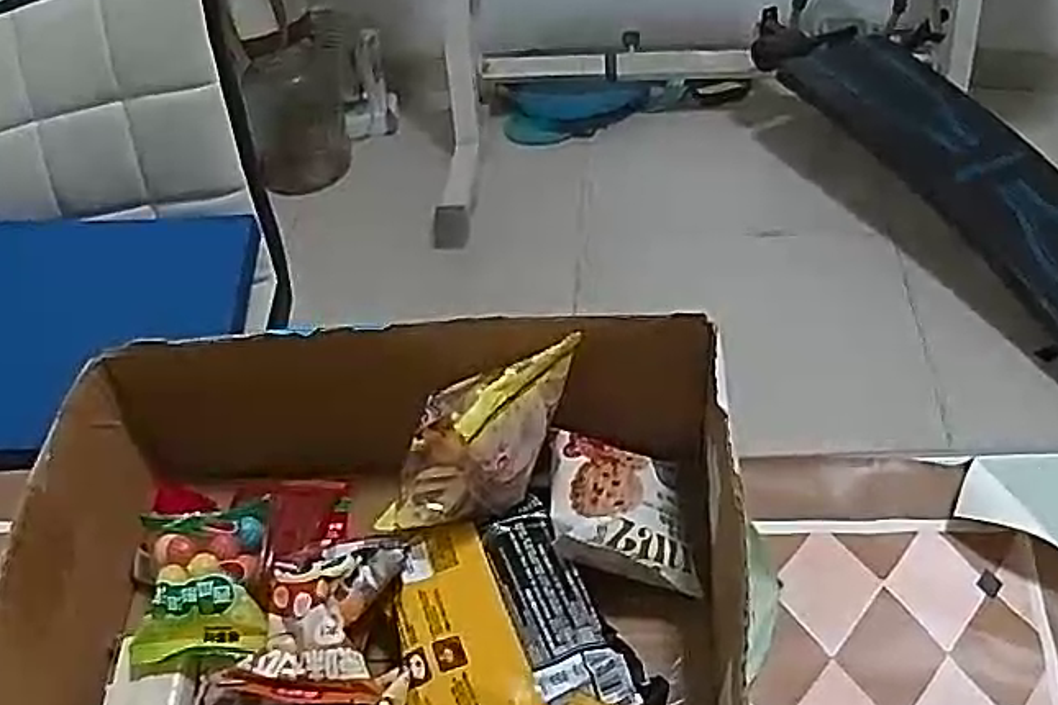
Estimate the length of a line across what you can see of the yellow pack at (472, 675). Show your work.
Physical size ≈ 5.5 cm
Opposite edges: (407, 698), (527, 657)
Apparent size = √((527 - 407)² + (698 - 657)²) = 127 px
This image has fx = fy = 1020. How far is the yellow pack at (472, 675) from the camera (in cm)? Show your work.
Distance = focal length · physical size / apparent size = 1020 · 5.5 / 127 = 44.2 cm
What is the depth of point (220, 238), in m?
0.961
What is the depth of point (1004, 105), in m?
1.939
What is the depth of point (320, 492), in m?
0.503
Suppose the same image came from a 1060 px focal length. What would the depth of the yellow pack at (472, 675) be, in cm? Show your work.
Distance = focal length · physical size / apparent size = 1060 · 5.5 / 127 = 45.9 cm
